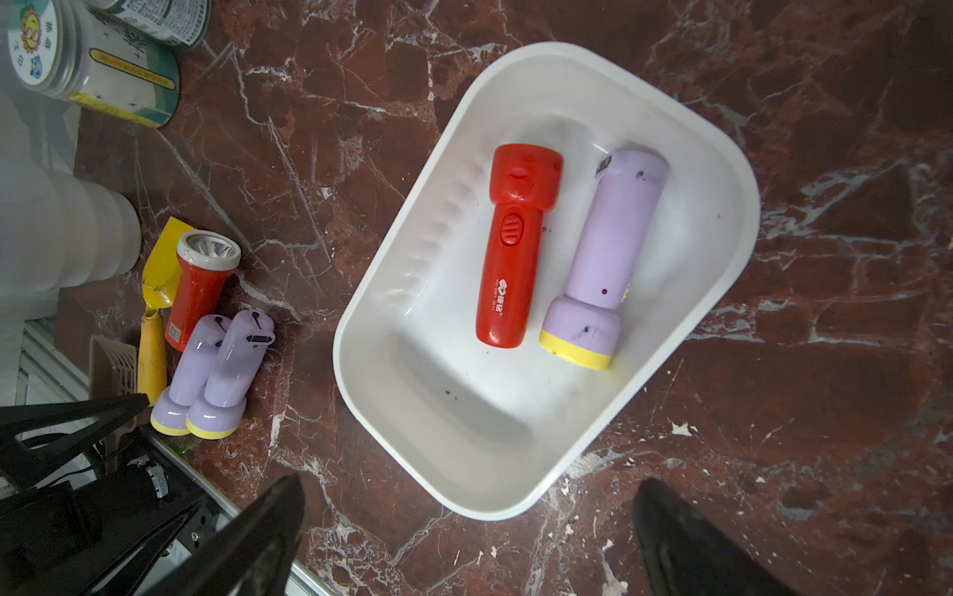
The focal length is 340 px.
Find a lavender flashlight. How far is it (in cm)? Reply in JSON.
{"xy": [580, 324], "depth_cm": 19.9}
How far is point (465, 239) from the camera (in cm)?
26.3
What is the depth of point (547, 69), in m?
0.183
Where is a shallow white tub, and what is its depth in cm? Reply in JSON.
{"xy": [484, 418], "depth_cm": 27.0}
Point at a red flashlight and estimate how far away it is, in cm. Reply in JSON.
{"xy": [527, 166], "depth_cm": 20.0}
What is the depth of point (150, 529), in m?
0.195
